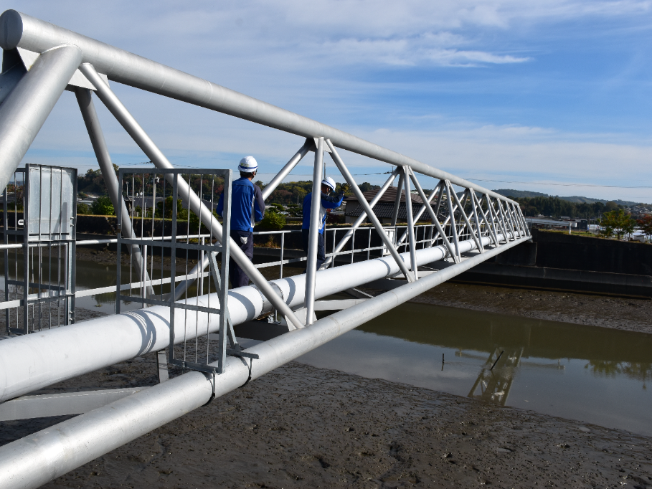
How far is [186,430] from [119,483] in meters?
1.39

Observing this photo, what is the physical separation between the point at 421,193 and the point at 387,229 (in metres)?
0.97

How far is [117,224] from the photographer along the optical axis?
3.13m

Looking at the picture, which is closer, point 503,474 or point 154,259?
point 503,474

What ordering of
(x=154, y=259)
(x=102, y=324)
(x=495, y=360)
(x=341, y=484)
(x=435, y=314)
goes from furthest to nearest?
(x=154, y=259), (x=435, y=314), (x=495, y=360), (x=341, y=484), (x=102, y=324)

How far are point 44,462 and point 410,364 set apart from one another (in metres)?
10.4

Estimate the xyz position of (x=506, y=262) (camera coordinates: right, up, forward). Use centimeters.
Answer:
(845, -82, 2419)

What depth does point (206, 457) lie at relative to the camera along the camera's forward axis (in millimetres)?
6290

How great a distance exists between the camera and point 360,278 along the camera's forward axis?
19.8ft

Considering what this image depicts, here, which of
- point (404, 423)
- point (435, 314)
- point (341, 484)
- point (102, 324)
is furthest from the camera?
point (435, 314)

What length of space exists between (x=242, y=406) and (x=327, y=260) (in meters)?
2.98

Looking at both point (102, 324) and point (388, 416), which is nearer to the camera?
point (102, 324)

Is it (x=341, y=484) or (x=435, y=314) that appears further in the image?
(x=435, y=314)

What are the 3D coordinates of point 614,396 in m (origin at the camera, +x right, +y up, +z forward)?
(5.88, -3.11, 10.53)

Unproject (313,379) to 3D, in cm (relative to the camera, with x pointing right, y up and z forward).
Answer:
(-24, -251, 960)

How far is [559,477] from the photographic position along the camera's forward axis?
656cm

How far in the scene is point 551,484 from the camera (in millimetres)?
6354

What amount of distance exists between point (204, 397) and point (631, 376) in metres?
12.5

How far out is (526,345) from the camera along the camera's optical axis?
14.4 meters

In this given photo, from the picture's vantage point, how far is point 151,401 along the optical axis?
7.96 feet

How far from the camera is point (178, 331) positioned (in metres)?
3.18

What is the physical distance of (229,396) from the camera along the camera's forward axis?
27.1 feet

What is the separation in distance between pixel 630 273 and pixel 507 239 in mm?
8646
